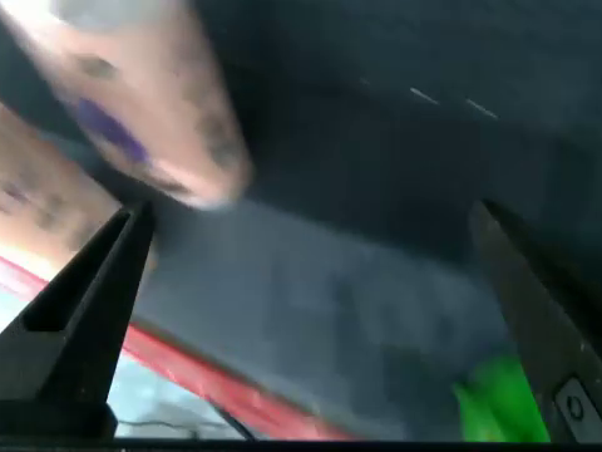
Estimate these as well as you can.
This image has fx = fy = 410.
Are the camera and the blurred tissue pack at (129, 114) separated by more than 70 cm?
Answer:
Nope
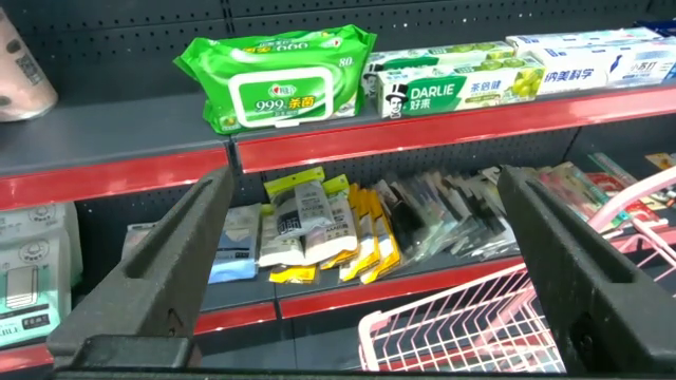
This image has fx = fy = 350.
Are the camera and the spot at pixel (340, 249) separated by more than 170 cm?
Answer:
Nope
